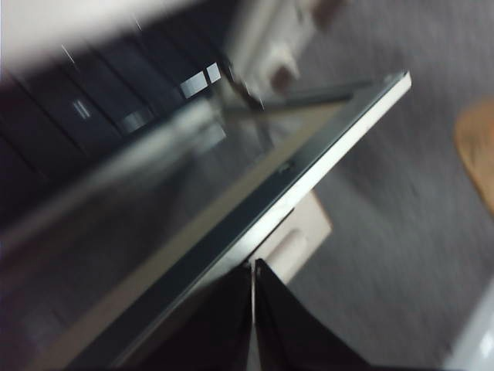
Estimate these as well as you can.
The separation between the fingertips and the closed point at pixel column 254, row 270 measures 2.5 cm.
